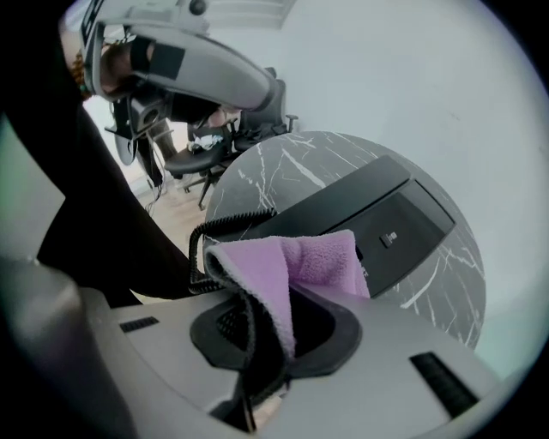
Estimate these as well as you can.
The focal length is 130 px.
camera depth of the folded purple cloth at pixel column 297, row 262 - 10.0cm
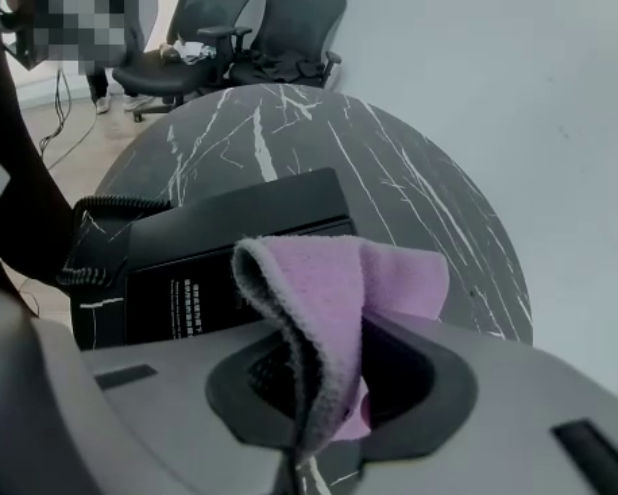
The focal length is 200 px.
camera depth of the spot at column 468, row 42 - 31.7cm
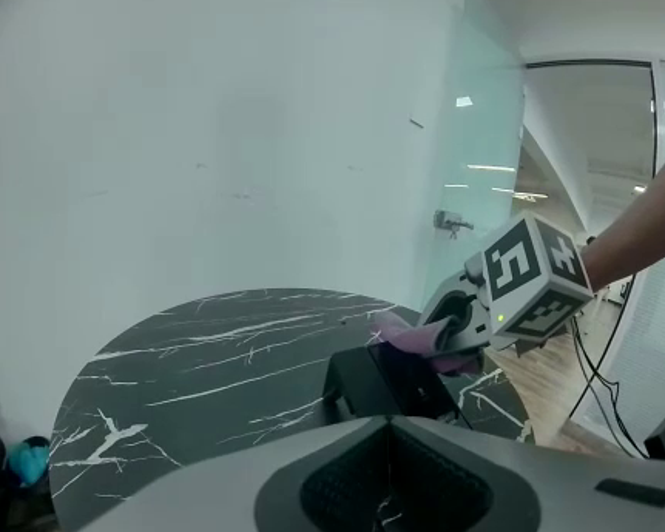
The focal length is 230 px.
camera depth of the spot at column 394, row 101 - 84.2cm
